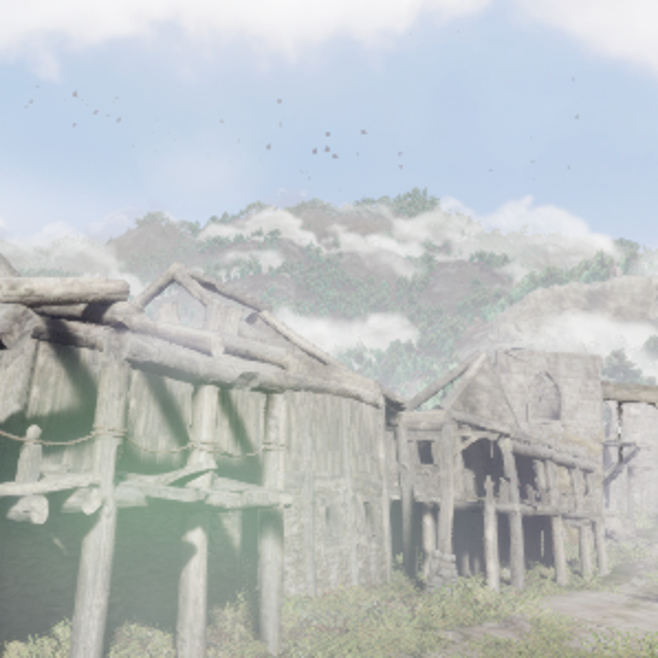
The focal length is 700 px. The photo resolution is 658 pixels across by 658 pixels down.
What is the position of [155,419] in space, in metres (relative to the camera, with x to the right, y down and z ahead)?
(-3.57, 1.79, 14.05)

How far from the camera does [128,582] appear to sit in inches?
517

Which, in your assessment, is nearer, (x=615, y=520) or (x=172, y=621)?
(x=172, y=621)

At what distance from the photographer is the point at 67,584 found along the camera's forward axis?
1173 centimetres

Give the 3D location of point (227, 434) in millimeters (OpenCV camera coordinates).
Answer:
(-2422, 2344, 16206)

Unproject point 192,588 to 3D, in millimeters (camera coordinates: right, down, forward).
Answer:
(-2251, 4033, 11432)

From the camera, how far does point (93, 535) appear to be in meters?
9.58

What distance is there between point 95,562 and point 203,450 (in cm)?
284

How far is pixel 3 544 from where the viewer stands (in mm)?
10538

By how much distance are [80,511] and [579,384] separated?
141 feet

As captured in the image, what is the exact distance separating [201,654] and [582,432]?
39876 mm

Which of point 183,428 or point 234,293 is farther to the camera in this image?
point 234,293

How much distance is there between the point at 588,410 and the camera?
47.6 metres

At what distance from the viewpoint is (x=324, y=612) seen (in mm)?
16770

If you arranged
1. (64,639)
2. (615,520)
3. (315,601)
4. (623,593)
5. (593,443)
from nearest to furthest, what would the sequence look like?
(64,639)
(315,601)
(623,593)
(593,443)
(615,520)

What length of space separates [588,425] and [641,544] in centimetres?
799

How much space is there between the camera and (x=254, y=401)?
57.3ft

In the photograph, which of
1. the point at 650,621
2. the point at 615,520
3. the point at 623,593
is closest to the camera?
the point at 650,621

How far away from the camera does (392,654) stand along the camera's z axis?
14.0 meters

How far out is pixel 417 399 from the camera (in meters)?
33.8

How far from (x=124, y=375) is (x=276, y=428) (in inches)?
173

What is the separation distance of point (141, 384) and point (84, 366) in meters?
1.55
